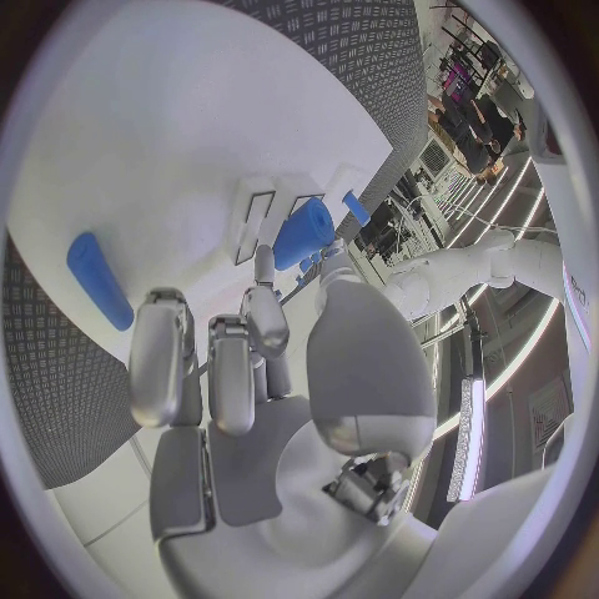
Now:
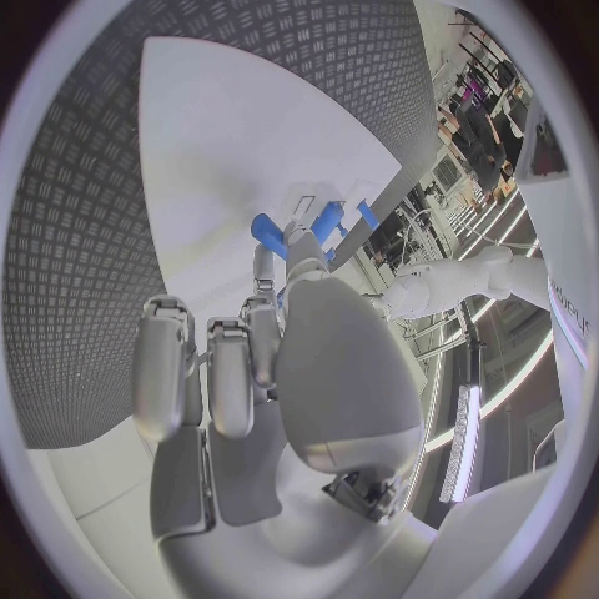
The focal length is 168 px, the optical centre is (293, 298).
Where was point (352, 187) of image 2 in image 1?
[334, 176]
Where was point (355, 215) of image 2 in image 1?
[341, 209]
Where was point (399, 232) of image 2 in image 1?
[390, 222]
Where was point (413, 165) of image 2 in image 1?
[405, 149]
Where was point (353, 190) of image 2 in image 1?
[335, 179]
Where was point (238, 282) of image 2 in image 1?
[199, 312]
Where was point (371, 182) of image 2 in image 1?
[358, 169]
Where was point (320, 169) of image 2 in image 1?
[281, 151]
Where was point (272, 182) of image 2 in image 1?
[202, 183]
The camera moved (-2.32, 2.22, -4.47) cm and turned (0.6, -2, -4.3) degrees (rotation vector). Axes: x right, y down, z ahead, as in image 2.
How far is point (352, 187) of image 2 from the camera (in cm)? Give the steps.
Same point in image 1: (334, 176)
Lens distortion: too large to triangulate
Depth by eye ≈ 20.2 cm
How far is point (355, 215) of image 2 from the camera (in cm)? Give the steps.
Same point in image 1: (341, 209)
Lens distortion: too large to triangulate
Depth by eye ≈ 30.2 cm
